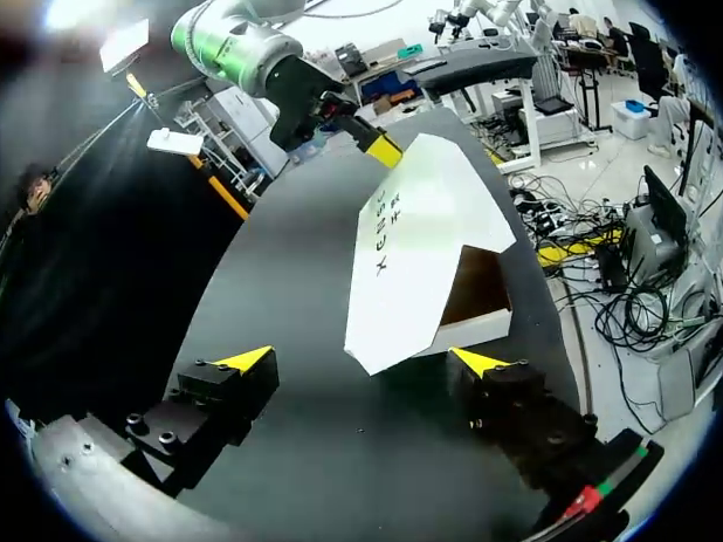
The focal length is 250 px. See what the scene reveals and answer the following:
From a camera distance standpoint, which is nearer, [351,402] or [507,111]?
[351,402]

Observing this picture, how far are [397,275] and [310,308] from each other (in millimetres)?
178

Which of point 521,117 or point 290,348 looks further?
point 521,117

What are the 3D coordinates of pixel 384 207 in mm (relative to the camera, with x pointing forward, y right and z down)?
(244, 23, -64)

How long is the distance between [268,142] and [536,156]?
413.7 centimetres

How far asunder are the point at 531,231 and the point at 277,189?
115.0cm

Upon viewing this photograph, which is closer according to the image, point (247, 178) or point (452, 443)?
point (452, 443)

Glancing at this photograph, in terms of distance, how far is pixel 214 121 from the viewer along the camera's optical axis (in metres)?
2.983

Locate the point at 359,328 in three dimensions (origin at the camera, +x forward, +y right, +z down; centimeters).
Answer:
(20.6, -0.2, 4.9)

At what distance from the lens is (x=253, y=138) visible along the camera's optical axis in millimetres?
3445

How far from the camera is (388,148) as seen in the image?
0.838 feet

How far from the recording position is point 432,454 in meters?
0.151

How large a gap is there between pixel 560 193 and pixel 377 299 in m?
1.502

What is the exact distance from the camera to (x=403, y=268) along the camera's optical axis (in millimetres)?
176

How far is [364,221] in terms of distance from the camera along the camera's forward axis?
0.296 metres

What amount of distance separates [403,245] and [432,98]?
1.304 m

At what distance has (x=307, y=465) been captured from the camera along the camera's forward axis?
185mm

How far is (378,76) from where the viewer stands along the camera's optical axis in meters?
3.298

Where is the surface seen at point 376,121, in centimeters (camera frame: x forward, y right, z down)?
(339.2, 23.0, -236.3)

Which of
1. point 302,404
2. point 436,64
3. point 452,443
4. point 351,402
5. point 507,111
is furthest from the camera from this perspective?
point 507,111

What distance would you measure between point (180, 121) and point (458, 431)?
4215 mm

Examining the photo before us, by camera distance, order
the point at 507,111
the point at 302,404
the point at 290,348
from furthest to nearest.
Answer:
the point at 507,111
the point at 290,348
the point at 302,404

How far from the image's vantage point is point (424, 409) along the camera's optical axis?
0.589 feet
